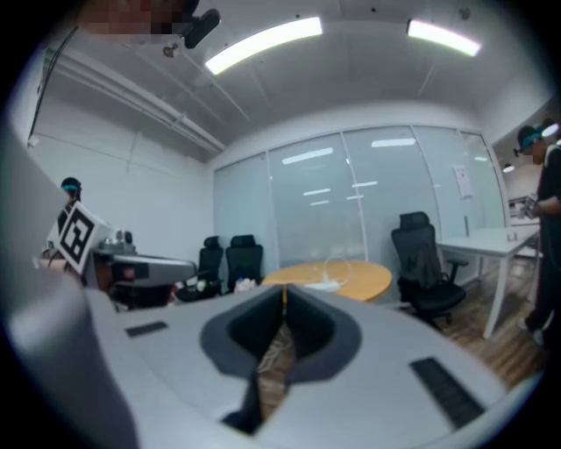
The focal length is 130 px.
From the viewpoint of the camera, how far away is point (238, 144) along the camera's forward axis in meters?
2.053

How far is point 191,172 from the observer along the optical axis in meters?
1.947

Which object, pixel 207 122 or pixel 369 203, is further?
pixel 207 122

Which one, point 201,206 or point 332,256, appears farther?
point 201,206

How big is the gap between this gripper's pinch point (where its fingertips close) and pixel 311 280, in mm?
909

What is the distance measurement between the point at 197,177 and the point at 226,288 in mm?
1937

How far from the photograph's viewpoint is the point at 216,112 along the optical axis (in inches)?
79.37

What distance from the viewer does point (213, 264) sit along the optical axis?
5.719 ft

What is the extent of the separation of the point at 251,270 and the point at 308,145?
1832mm

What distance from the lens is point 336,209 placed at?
4.850ft

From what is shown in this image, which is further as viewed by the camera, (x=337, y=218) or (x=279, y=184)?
(x=279, y=184)

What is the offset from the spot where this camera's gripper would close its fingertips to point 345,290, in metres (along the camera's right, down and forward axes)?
(0.358, 0.331, 0.536)

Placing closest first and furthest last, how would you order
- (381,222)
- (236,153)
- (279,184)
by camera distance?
(381,222), (279,184), (236,153)

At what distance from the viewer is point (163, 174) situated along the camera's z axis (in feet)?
4.870

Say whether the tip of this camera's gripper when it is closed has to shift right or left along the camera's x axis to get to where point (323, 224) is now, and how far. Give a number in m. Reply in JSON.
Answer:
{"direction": "right", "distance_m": 0.486}

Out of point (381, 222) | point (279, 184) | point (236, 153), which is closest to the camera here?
point (381, 222)

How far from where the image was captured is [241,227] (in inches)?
75.03

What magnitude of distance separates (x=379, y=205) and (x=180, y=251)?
266.6 cm

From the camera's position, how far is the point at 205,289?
1444 millimetres

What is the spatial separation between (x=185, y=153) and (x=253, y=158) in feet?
4.125

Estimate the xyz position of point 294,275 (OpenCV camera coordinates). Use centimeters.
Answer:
(9.9, 46.4, 107.7)

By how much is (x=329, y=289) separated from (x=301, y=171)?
4.681ft

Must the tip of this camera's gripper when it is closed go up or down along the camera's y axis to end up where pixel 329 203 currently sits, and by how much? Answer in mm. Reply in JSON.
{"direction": "up", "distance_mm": 272}

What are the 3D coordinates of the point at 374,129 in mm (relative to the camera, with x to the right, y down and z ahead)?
(1225, -1225, 1329)

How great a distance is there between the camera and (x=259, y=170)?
1.871 metres

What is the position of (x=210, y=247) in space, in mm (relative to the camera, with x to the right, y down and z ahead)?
(-1123, 412, 1901)

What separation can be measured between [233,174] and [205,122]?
1.490 meters
